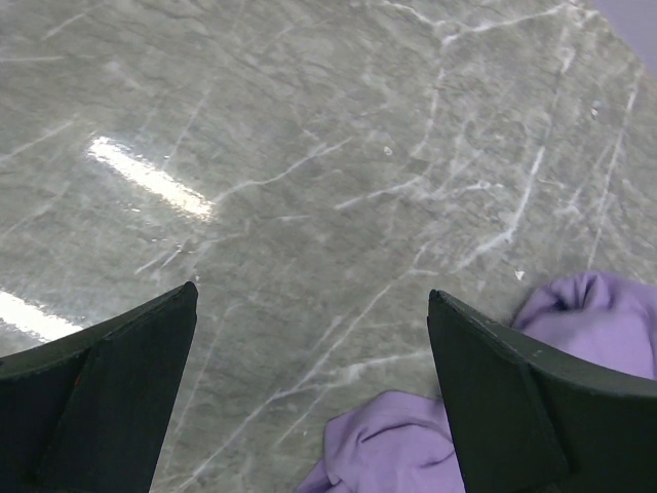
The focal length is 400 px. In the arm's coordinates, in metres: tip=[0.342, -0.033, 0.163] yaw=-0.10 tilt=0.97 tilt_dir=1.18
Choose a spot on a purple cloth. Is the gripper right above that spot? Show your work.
Purple cloth: pixel (391, 446)
Going straight down, the gripper lands at: (238, 278)
Gap right in the picture: about 0.123 m
Gap up in the picture: about -0.134 m
Picture right, in the arm's axes = (cos(yaw), sin(yaw)) = (cos(-0.10), sin(-0.10)) = (0.995, -0.100)
Picture up, in the arm's axes = (-sin(yaw), cos(yaw)) = (0.100, 0.995)
Move = gap right * picture right + gap up * picture up = 0.123 * (0.995, -0.100) + (-0.134) * (0.100, 0.995) = (0.109, -0.146) m
Goal = tip + move = (0.342, -0.033) + (0.109, -0.146) = (0.451, -0.179) m
Distance to move = sqrt(0.109^2 + (-0.146)^2) = 0.182 m
Lined up (within 0.02 m)? 0.182 >= 0.02, so no
